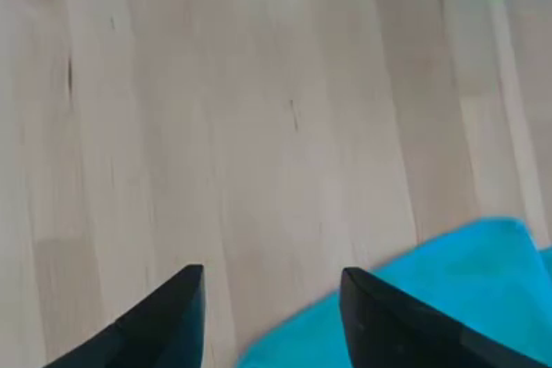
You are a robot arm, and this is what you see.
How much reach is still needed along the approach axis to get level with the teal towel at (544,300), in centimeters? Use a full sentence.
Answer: The along-axis distance from the fingertips to the teal towel at (544,300) works out to 17.4 cm.
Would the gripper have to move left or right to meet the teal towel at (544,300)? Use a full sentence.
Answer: Relative to the end effector, the teal towel at (544,300) falls on the right.
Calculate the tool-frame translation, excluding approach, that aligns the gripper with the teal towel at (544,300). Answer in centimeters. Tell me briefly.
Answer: Shift 20.2 cm to the right and 10.7 cm down.
